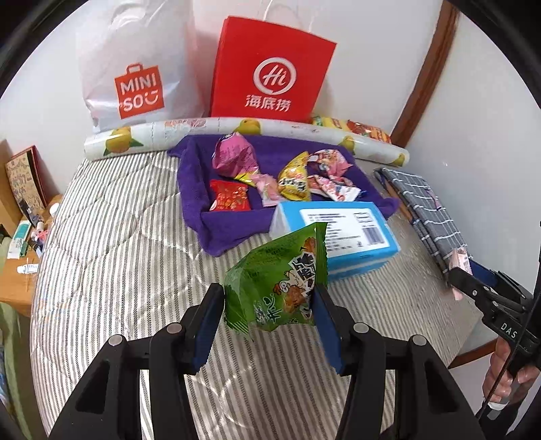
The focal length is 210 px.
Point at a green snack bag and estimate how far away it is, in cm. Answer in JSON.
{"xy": [267, 287], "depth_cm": 11.0}
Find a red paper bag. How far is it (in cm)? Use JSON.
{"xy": [269, 67], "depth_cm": 30.4}
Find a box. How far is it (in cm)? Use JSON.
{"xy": [359, 240], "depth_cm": 22.6}
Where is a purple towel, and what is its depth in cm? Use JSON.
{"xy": [220, 229], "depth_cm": 23.7}
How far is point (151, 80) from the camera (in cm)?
23.8
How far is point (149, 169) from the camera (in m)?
0.307
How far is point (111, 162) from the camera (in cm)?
29.5
